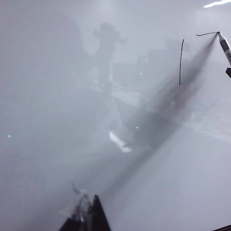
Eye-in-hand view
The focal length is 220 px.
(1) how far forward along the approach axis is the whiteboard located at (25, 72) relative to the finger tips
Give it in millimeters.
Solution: Close to 271 millimeters.
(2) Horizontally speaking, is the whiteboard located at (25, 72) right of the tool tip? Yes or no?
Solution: No.
